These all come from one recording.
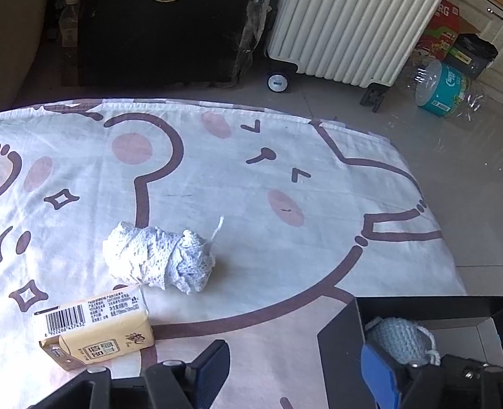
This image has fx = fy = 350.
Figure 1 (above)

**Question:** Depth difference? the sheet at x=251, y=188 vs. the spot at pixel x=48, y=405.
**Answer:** Approximately 28.7 cm

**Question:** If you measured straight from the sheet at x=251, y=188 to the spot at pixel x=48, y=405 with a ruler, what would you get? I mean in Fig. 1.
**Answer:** Approximately 29.9 cm

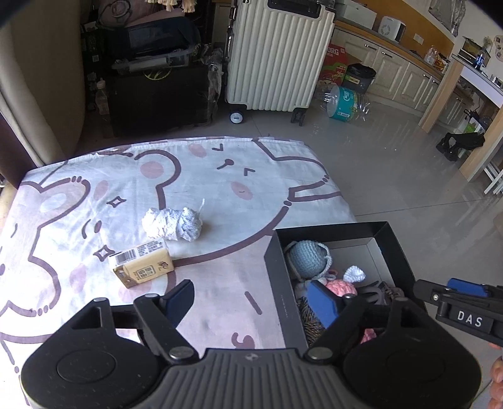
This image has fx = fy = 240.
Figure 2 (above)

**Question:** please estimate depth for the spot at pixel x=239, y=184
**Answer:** Approximately 41.8 cm

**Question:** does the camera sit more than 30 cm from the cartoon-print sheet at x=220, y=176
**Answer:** Yep

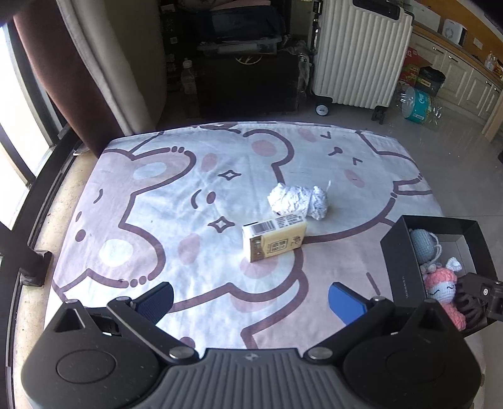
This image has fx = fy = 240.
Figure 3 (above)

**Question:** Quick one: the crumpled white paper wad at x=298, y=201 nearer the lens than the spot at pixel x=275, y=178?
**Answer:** Yep

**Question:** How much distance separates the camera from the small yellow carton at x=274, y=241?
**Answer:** Approximately 27.5 cm

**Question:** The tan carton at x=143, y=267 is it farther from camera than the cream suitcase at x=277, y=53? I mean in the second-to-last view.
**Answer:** Nope

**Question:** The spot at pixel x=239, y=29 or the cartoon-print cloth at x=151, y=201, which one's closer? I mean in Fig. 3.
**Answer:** The cartoon-print cloth at x=151, y=201

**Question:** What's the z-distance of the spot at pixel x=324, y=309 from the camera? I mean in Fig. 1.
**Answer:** Approximately 27.7 cm

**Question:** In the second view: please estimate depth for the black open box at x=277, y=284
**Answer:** Approximately 28.8 cm

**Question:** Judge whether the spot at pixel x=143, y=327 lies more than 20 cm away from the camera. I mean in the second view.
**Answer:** Nope

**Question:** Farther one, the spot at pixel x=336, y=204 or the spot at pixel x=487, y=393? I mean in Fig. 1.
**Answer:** The spot at pixel x=336, y=204

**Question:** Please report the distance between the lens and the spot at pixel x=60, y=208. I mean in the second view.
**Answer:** Approximately 32.8 cm

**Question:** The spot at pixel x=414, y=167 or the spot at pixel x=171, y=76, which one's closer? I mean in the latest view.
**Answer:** The spot at pixel x=414, y=167

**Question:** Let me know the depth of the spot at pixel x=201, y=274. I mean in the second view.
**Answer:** Approximately 30.9 cm

